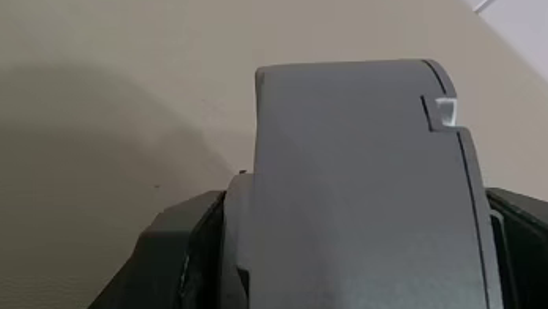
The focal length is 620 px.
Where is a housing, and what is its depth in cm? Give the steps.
Position in the image: (367, 292)
Edge pixels: (249, 301), (501, 292)
Span in the image = sqrt((501 - 249)**2 + (301 - 292)**2) = 252 px
Actual span ~ 2.8 cm
Distance from the camera = focal length * actual span / span in the image = 620 * 2.8 / 252 = 6.9 cm
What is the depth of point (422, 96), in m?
0.087
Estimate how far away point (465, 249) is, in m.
0.072
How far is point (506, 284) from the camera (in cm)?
8.0
